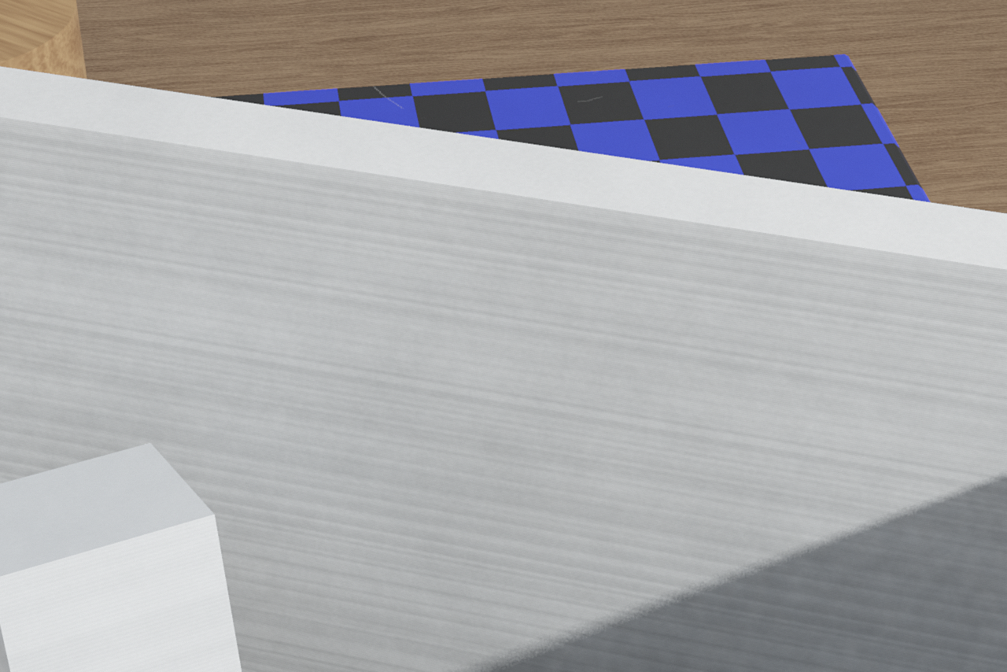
Operator: distance from camera to the point at (692, 612)?
Robot: 313 millimetres
Operator: What's the additional depth of the point at (985, 49) compared with the point at (28, 668)?
Robot: 1998 millimetres
Operator: distance from camera to the point at (12, 102)?
Robot: 291 millimetres
Operator: the depth at the point at (119, 662)?
Robot: 275 millimetres
Operator: distance camera the point at (5, 520)
Robot: 280 millimetres
Operator: What depth would a depth sensor at the camera report for the point at (198, 531)?
Robot: 275 millimetres
